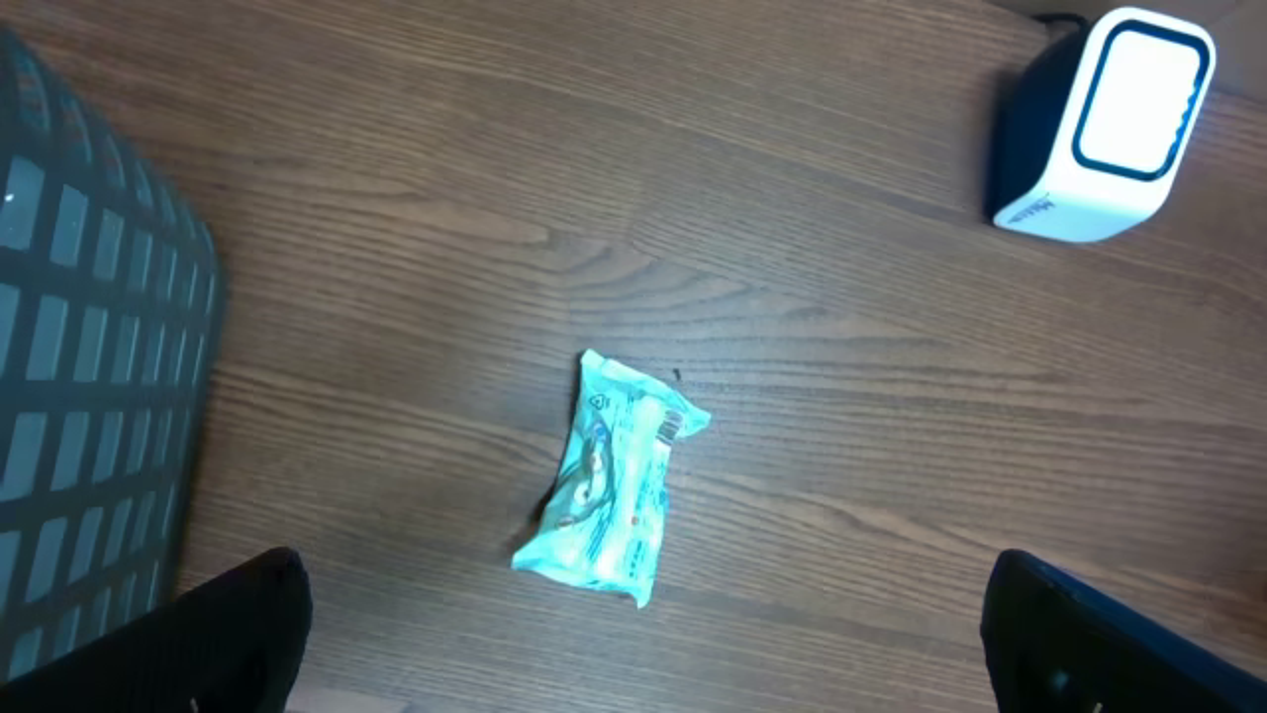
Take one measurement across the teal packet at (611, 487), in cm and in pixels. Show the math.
Real span ≈ 12.5 cm
Endpoints: (578, 586), (650, 376)
Span in pixels = √((650 − 578)² + (586 − 376)²) = 222 px
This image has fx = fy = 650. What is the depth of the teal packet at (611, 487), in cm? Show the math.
Distance = focal length × real span / span in pixels = 650 × 12.5 / 222 = 36.6 cm
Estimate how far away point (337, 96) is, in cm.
37.6
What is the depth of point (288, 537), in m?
0.351
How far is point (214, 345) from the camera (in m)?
0.340
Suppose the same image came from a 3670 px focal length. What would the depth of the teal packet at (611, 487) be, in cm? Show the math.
Distance = focal length × real span / span in pixels = 3670 × 12.5 / 222 = 206.6 cm
